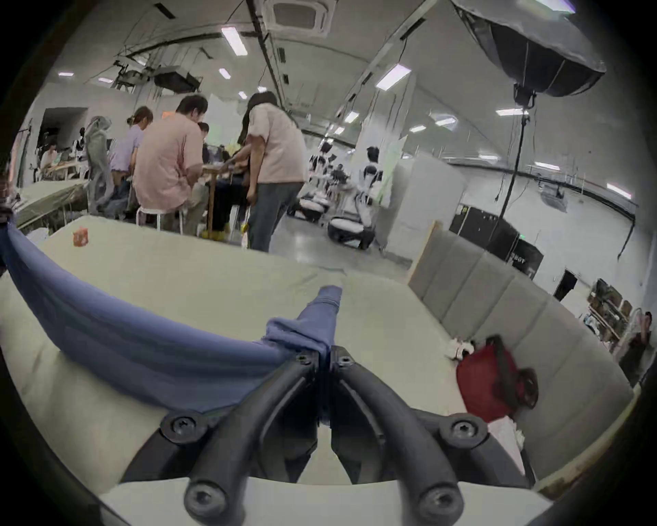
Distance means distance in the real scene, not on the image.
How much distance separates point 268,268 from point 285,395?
68.7cm

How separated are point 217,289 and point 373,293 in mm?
578

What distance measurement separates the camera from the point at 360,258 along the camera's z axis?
2.658 m

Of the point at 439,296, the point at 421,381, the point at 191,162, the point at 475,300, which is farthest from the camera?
the point at 191,162

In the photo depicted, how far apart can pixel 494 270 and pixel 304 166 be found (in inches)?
50.24

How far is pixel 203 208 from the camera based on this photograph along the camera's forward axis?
155.6cm

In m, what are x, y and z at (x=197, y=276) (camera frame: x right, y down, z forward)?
(-0.416, 0.042, 0.531)

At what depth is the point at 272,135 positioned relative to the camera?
103.8cm

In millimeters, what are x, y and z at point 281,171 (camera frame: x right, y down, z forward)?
(-307, -605, 1166)

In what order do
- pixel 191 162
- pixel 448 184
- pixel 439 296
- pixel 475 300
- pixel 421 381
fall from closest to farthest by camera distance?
1. pixel 421 381
2. pixel 475 300
3. pixel 439 296
4. pixel 191 162
5. pixel 448 184

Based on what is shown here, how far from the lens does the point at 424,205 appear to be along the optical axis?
8.779 ft

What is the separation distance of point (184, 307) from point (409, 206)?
2.949 m

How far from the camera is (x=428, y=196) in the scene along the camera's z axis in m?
2.612

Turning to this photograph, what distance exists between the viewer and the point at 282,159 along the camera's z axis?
113.0cm

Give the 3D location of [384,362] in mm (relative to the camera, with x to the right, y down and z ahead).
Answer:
(143, 256, 448)

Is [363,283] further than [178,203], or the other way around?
[178,203]

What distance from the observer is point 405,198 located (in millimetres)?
2651

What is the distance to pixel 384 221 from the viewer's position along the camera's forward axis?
3.053 metres

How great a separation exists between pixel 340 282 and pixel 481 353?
1.832ft

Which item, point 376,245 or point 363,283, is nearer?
point 363,283

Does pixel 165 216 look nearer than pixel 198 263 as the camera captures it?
No

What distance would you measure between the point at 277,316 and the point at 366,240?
254.3cm

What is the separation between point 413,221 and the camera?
2.778m
